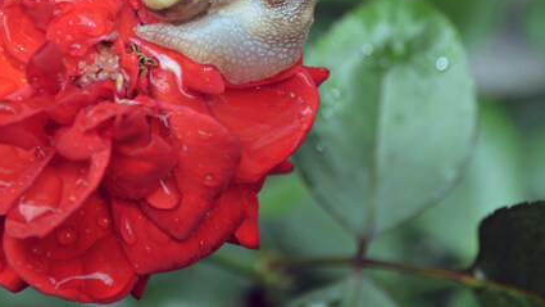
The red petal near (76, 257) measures 1.7 cm across.
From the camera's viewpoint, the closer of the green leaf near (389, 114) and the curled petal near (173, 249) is the curled petal.
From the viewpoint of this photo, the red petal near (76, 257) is 15.9 cm away.
